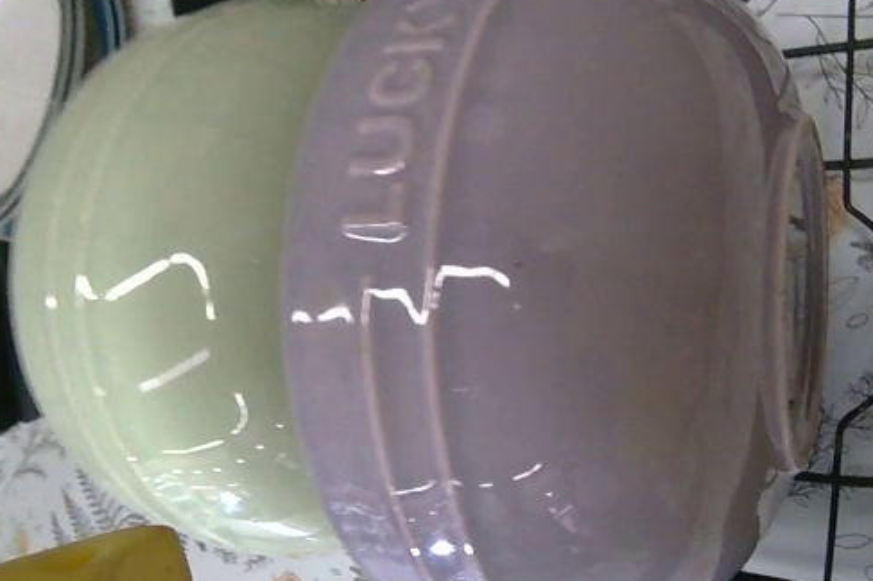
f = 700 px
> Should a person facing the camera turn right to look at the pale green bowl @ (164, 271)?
yes
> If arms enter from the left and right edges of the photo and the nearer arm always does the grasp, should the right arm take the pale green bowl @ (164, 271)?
no
